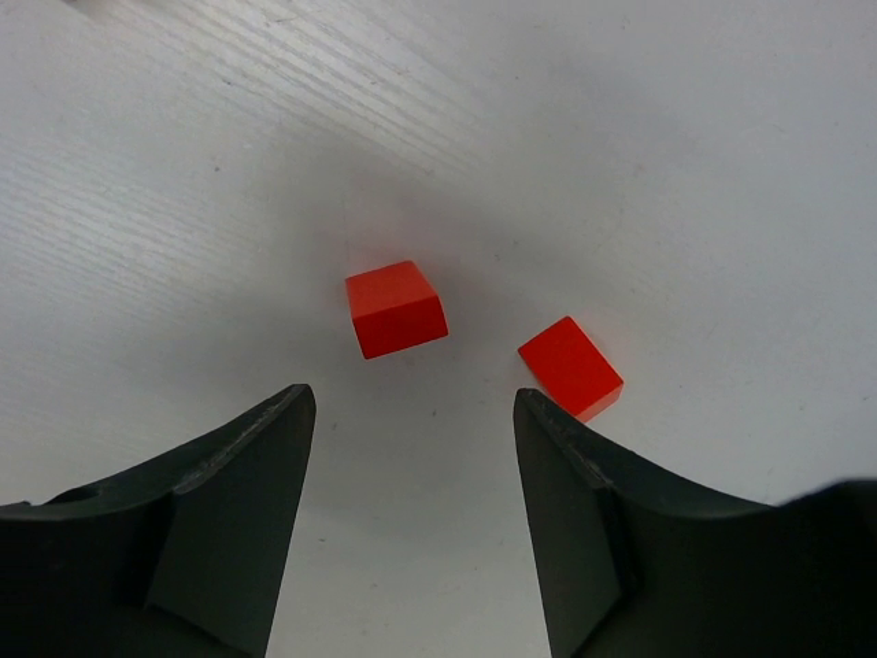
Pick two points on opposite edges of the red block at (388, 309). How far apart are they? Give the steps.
Physical span ≈ 2.4 cm
Edge pixels: (352, 320), (437, 295)
Apparent span = sqrt((437 - 352)^2 + (320 - 295)^2) = 89 px
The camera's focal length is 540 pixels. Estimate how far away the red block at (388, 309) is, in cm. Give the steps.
Depth = focal length * physical span / apparent span = 540 * 2.4 / 89 = 14.6 cm
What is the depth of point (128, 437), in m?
0.20
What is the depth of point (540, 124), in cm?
18.6
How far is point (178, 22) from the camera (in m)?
0.16
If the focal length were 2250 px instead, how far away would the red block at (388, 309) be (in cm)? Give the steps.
Depth = focal length * physical span / apparent span = 2250 * 2.4 / 89 = 60.7 cm
